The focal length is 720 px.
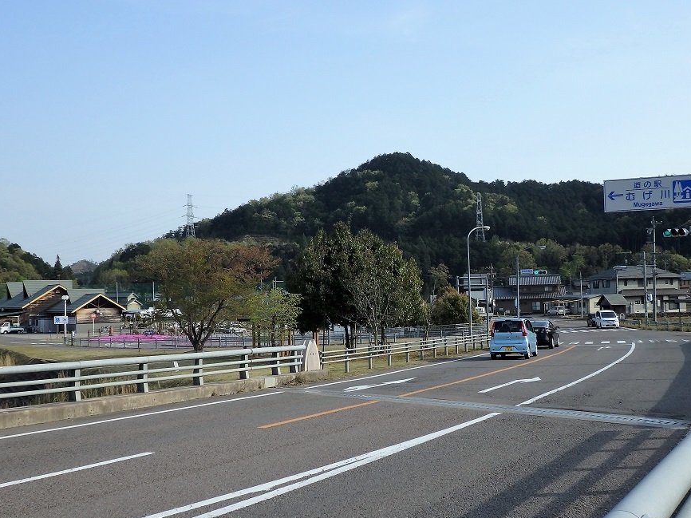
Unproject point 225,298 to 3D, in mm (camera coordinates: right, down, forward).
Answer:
(-7095, 2317, 42464)

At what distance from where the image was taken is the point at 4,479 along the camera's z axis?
8.53 meters

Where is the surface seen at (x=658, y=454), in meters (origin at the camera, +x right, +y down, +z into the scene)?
(4.24, 2.65, 9.73)

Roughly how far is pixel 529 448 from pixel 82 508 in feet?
20.4

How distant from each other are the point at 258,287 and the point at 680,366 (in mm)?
33440

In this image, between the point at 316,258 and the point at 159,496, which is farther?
the point at 316,258

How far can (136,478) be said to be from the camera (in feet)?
27.8

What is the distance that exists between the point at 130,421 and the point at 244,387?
5.55 metres

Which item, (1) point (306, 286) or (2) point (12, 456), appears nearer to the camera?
(2) point (12, 456)

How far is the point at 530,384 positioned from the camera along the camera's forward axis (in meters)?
20.0

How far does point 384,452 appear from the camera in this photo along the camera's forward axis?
10.1m

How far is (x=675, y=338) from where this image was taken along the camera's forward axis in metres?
54.3

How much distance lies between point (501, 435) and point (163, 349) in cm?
4740

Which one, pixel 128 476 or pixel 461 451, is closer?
pixel 128 476

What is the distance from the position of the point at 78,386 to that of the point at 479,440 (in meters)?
8.63

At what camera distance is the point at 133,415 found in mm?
14408

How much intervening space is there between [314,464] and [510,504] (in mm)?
2830

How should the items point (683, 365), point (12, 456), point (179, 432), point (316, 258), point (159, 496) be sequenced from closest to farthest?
point (159, 496)
point (12, 456)
point (179, 432)
point (683, 365)
point (316, 258)

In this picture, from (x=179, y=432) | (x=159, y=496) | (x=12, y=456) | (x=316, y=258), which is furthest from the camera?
(x=316, y=258)

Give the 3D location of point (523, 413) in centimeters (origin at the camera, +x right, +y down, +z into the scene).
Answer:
(347, 300, 1399)

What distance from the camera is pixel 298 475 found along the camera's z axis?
8.61 metres

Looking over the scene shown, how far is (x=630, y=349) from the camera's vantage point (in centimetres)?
3984

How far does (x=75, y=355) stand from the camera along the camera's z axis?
5067cm
